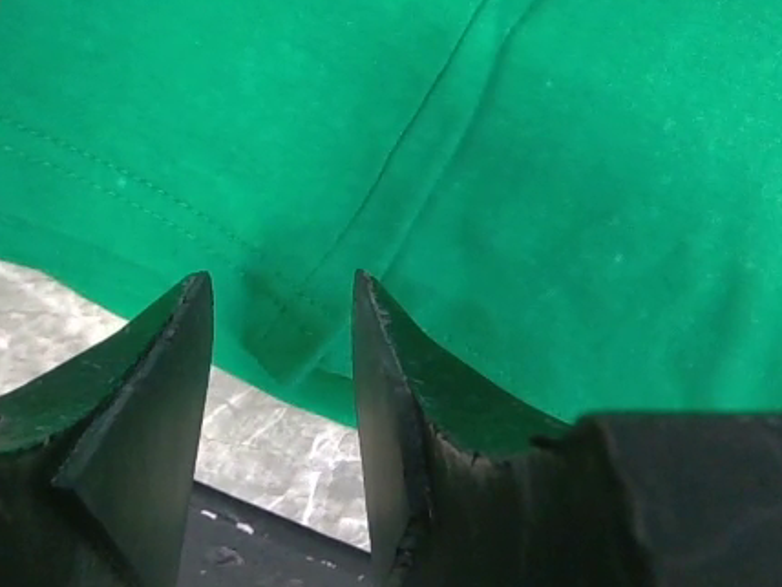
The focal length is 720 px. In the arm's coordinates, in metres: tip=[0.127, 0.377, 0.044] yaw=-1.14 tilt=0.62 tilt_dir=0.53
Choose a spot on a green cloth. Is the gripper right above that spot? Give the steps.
Green cloth: pixel (512, 44)
Spot straight below the gripper: (292, 253)
Gap right in the picture: about 0.049 m
Gap up in the picture: about 0.050 m
Picture right, in the arm's axes = (cos(yaw), sin(yaw)) = (cos(-1.14), sin(-1.14)) = (0.418, -0.909)
Picture up, in the arm's axes = (-sin(yaw), cos(yaw)) = (0.909, 0.418)
Move = gap right * picture right + gap up * picture up = 0.049 * (0.418, -0.909) + 0.050 * (0.909, 0.418) = (0.066, -0.024) m
Target = tip + move = (0.127, 0.377) + (0.066, -0.024) = (0.193, 0.353) m
Length of the move = sqrt(0.066^2 + (-0.024)^2) = 0.070 m
Lined up (within 0.02 m)? 0.070 >= 0.02, so no
